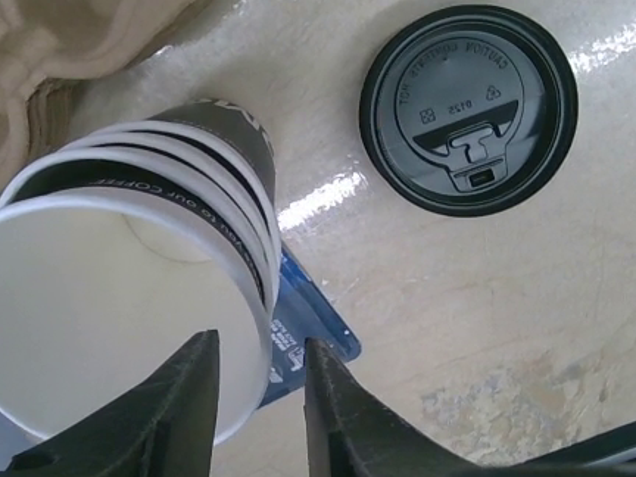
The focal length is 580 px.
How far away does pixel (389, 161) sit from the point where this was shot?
10.9 in
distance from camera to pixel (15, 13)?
8.0 in
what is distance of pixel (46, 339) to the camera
7.1 in
